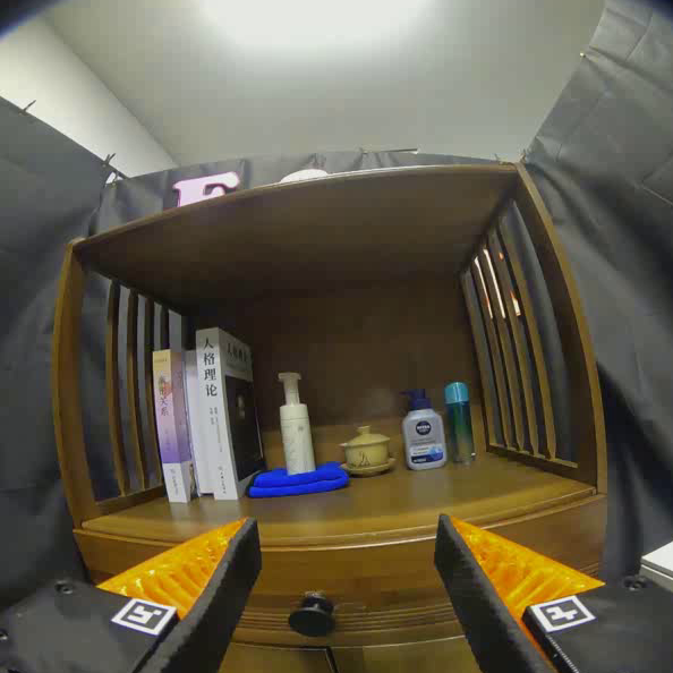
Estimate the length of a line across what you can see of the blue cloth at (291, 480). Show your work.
Physical span ~ 13.1 cm
Endpoints: (250, 486), (347, 474)
Span in the image = sqrt((347 - 250)**2 + (486 - 474)**2) = 98 px
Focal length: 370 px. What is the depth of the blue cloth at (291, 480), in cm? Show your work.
Depth = focal length * physical span / span in the image = 370 * 13.1 / 98 = 49.5 cm
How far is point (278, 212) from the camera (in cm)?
37.8
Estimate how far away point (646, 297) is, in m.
0.81
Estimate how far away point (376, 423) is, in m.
0.64
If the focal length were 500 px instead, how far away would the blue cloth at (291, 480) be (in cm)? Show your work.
Depth = focal length * physical span / span in the image = 500 * 13.1 / 98 = 66.8 cm
